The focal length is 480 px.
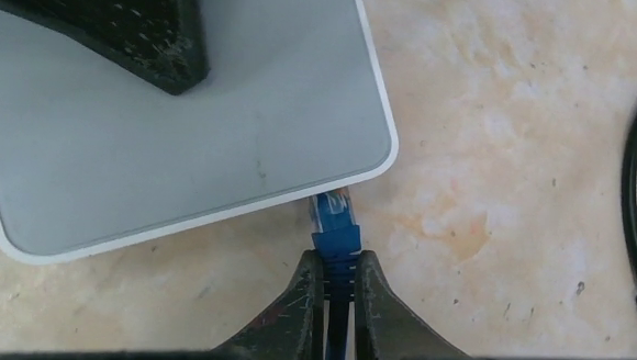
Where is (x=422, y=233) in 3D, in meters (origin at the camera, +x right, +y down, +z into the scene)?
(0.037, 0.019, 0.165)

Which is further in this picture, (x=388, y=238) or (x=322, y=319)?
(x=388, y=238)

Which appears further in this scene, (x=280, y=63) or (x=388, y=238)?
(x=388, y=238)

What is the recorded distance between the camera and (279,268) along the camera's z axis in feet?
0.491

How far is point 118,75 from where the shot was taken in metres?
0.122

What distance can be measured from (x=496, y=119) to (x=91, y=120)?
138mm

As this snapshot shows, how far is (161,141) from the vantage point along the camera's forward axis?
12.3 cm

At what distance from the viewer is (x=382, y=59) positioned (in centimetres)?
16.8

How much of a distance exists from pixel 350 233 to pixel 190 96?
5.8 centimetres

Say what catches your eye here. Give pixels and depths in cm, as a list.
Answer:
- switch [253,127]: 12.9 cm
- table [505,171]: 17.8 cm
- blue plug [336,221]: 14.0 cm

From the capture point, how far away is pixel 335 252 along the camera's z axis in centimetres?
13.8

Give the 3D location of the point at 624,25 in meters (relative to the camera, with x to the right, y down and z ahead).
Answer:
(0.139, -0.070, 0.205)

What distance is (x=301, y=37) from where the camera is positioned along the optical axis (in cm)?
13.4

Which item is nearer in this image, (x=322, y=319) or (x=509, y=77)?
(x=322, y=319)

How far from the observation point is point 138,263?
13.9 cm

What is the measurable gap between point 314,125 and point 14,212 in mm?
75

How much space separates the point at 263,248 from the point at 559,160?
0.409ft

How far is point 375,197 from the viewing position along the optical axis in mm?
162
